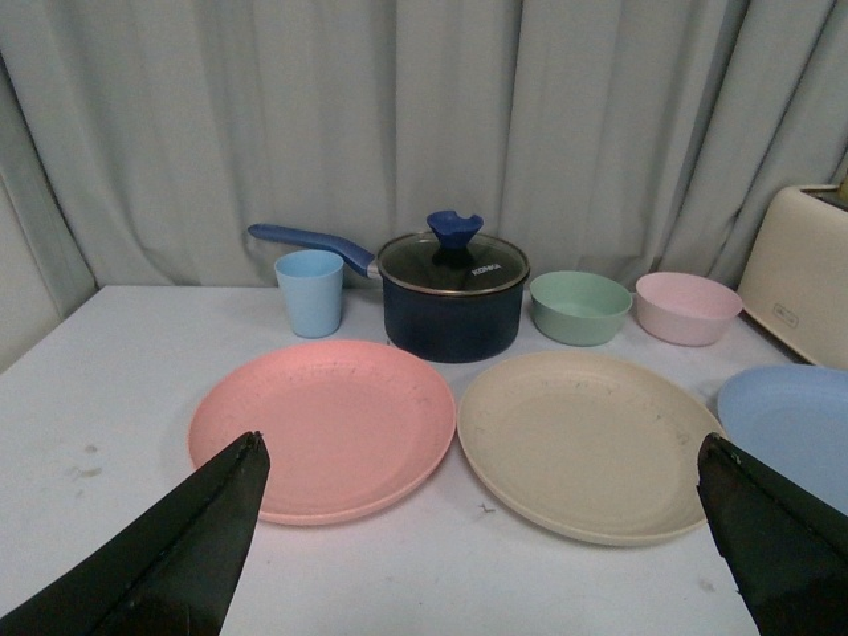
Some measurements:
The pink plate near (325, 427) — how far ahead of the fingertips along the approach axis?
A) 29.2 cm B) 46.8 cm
A
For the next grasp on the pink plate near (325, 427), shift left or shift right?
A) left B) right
A
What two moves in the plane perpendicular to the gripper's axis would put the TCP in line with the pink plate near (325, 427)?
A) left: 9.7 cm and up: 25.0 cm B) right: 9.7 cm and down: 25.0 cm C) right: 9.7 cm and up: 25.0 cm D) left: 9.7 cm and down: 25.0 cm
D
